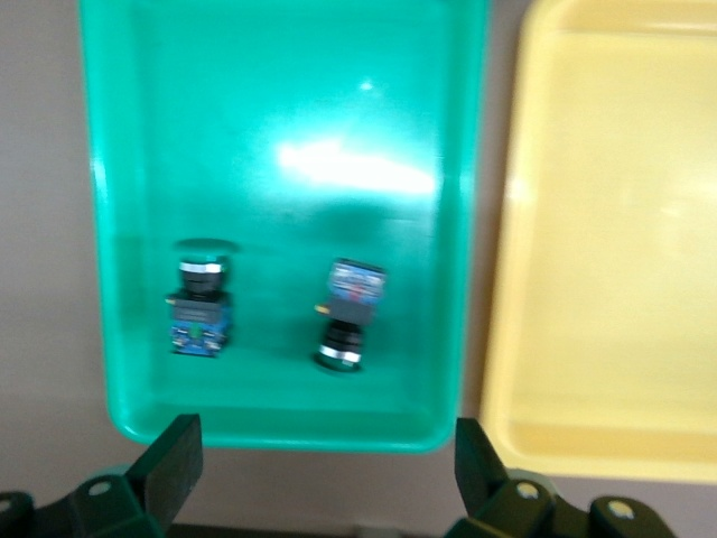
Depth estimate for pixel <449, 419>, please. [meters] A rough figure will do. Maybe 0.32 m.
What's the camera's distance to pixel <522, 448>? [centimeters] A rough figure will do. Somewhere near 32 cm.
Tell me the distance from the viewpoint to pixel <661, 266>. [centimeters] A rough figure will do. Maybe 32 cm.
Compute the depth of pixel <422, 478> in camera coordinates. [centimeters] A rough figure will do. Close to 35 cm.
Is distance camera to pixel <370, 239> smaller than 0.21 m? nope
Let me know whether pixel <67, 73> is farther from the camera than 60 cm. nope
